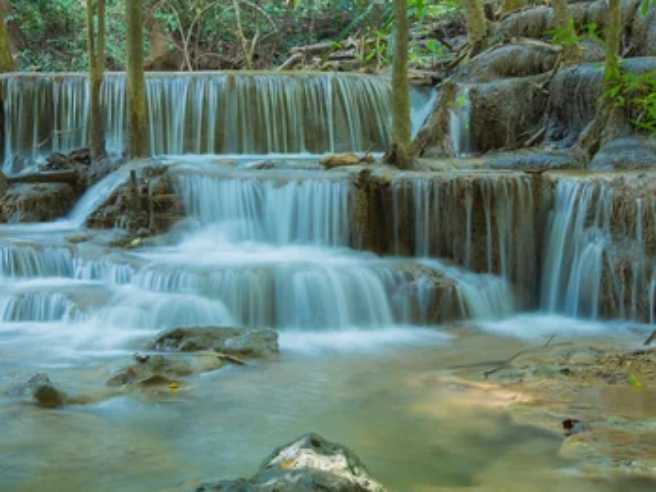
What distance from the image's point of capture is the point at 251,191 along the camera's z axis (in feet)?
35.0

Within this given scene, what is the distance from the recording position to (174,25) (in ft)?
65.0

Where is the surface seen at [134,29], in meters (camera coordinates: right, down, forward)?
(-2.39, -2.68, 11.67)

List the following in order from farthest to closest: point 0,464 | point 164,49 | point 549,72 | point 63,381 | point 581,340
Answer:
point 164,49
point 549,72
point 581,340
point 63,381
point 0,464

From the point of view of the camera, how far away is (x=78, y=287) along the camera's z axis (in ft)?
28.9

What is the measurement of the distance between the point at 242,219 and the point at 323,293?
226 cm

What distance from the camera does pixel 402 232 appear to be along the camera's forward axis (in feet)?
32.9

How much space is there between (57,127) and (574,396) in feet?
34.2

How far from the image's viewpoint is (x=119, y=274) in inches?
358

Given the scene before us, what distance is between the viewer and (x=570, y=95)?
1255 cm

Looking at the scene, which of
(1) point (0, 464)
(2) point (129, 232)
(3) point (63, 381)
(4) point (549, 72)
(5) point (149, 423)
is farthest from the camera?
(4) point (549, 72)

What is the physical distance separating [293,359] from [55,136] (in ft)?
26.4

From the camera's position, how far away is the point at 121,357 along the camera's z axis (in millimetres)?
7306

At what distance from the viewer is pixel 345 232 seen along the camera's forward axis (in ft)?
33.6

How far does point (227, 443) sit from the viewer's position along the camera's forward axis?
197 inches

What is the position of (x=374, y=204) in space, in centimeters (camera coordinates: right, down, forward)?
(49, -44, 1016)

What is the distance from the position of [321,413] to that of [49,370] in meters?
2.29

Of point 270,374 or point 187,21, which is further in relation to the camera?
point 187,21

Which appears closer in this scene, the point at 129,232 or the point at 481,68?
the point at 129,232

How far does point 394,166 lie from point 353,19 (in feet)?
33.8

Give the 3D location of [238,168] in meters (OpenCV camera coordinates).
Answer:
(-1.11, -0.96, 11.78)

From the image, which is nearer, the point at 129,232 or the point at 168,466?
the point at 168,466

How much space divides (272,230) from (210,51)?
1149 centimetres
